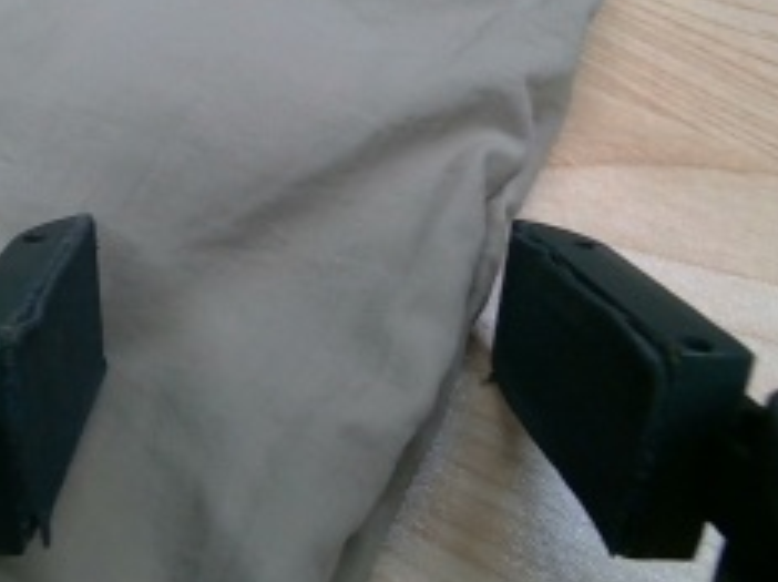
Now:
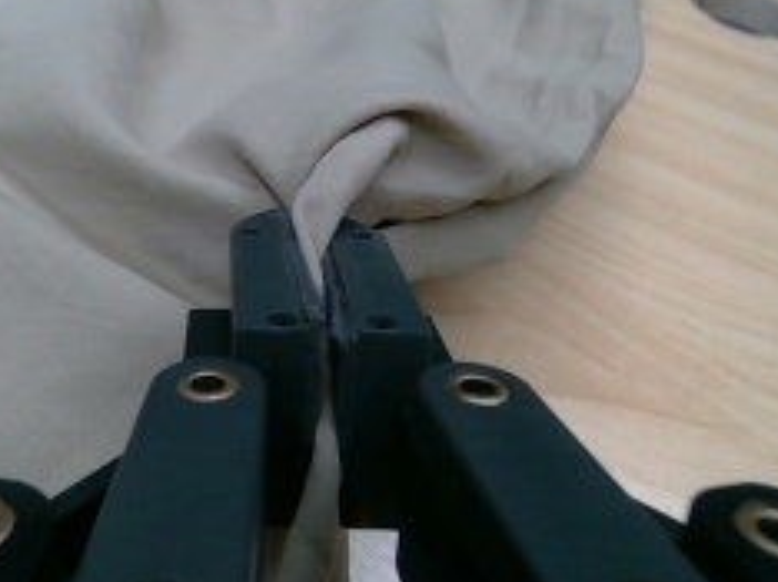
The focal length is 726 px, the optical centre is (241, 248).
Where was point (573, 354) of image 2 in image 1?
[613, 101]
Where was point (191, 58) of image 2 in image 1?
out of view
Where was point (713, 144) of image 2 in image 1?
out of view
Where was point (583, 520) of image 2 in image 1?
on the gripper
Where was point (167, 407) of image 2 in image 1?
on the gripper
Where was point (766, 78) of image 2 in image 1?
out of view
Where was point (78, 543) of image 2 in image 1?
on the gripper
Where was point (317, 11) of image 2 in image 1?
out of view
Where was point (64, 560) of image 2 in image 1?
on the gripper
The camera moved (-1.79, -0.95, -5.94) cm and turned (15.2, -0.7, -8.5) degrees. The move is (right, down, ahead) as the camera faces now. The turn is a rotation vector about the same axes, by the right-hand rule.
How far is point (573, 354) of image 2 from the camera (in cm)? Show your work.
Match in image 1: (613, 101)
Lens distortion: small
With the camera's turn undone = (613, 101) rotated by (-15.2, 0.7, 8.5) degrees = (625, 352)
Shift in x = 625 - 573 = 52 px
Pixels from centre = 625 - 241 = 384 px
Depth = (focal length * move right - pixels from centre * move ahead) / shift = (726 * (-1.79) - 384 * (-5.94)) / 52 = (-1299.54 - (-2280.96)) / 52 = 981.42 / 52 = 18.9 cm
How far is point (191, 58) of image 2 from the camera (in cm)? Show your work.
Match in image 1: out of view, so can't triangulate
Estimated depth: about 17.8 cm
